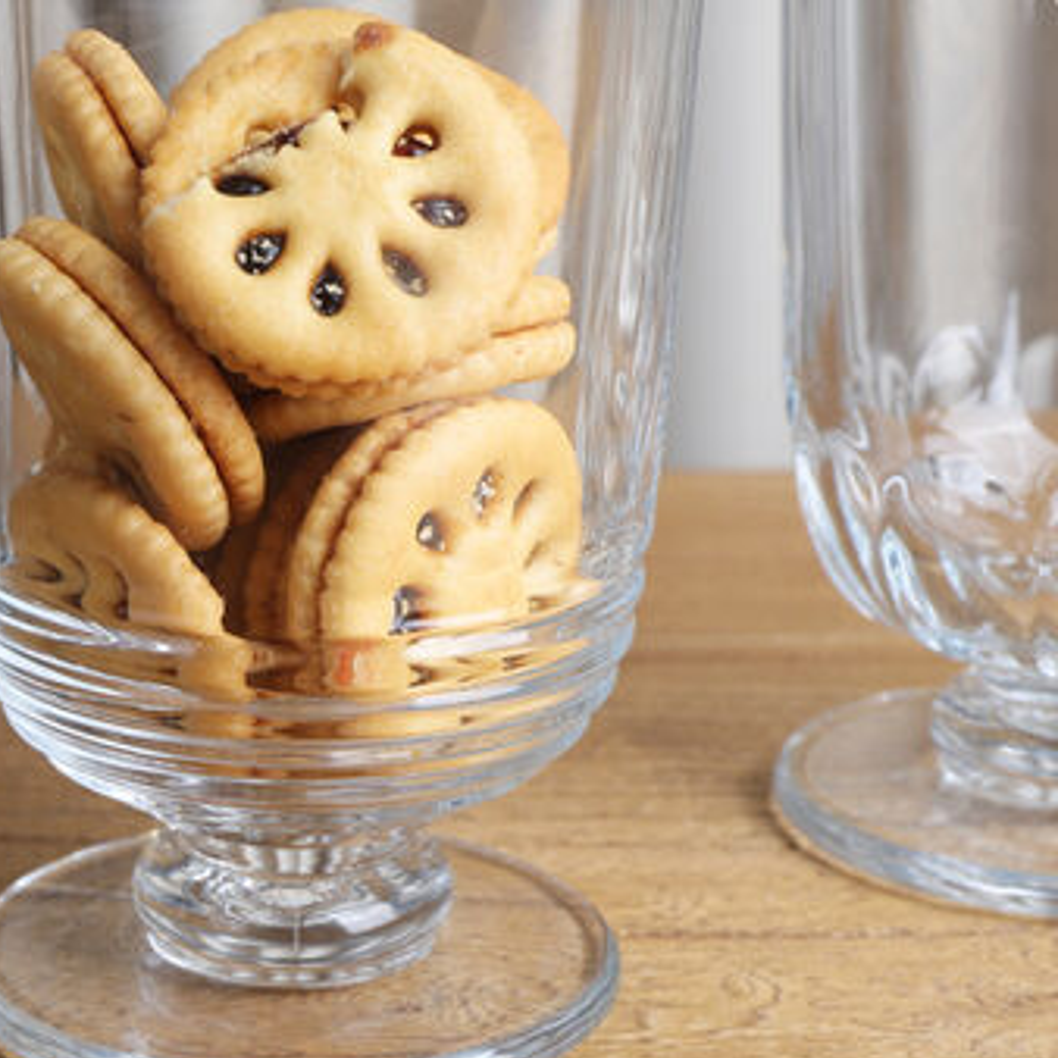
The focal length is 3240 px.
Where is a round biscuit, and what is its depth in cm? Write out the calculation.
Position in the image: (345, 211)
Endpoints: (148, 261), (530, 164)
Size in the image = sqrt((530 - 148)^2 + (261 - 164)^2) = 394 px
Physical size ≈ 3.9 cm
Depth = focal length * physical size / size in the image = 3240 * 3.9 / 394 = 32.1 cm
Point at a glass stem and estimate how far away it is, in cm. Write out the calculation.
Position in the image: (292, 906)
Endpoints: (136, 906), (449, 903)
Size in the image = sqrt((449 - 136)^2 + (906 - 903)^2) = 313 px
Physical size ≈ 3.6 cm
Depth = focal length * physical size / size in the image = 3240 * 3.6 / 313 = 37.3 cm
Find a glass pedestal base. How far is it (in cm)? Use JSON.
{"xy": [283, 1037], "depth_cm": 35.0}
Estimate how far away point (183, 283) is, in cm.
31.9
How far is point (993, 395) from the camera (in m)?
0.411
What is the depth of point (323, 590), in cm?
32.6
